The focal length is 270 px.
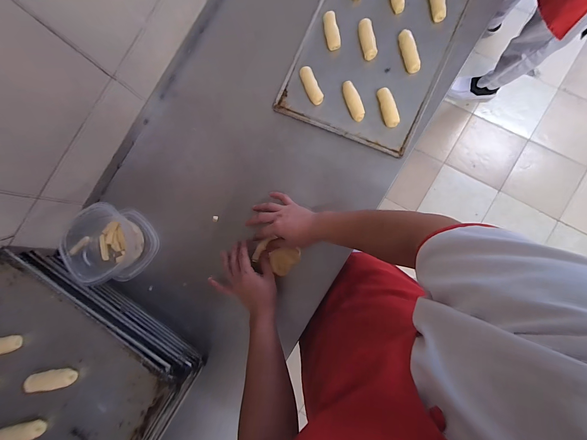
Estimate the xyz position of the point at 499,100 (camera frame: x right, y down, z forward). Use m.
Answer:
(1.098, -0.637, 1.427)

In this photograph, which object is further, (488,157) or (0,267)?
(488,157)

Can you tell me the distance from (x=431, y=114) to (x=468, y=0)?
0.27m

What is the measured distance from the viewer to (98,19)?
510 mm

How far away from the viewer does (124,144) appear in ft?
2.28

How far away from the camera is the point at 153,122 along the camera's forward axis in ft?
2.38

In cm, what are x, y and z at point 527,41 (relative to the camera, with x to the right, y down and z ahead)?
(83.1, -63.5, 95.0)

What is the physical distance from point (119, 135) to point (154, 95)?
13.6 centimetres

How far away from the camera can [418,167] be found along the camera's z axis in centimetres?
142.7

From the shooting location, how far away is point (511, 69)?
3.603 ft

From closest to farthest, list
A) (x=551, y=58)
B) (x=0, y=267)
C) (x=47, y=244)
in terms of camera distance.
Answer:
(x=0, y=267) < (x=47, y=244) < (x=551, y=58)

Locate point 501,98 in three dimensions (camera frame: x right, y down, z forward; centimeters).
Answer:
(110.8, -65.0, 142.8)

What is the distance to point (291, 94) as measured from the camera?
0.65 metres

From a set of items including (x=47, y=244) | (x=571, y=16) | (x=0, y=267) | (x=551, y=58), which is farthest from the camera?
(x=551, y=58)

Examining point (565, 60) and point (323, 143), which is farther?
point (565, 60)

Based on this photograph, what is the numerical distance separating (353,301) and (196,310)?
0.38m

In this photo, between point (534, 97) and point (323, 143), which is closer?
point (323, 143)

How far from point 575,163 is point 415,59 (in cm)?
140.1

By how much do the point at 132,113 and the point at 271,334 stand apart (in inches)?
24.59

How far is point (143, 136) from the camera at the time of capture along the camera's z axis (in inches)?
28.51

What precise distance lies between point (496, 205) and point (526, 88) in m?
0.66

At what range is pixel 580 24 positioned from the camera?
78.8 centimetres

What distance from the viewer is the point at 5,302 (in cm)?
58.2
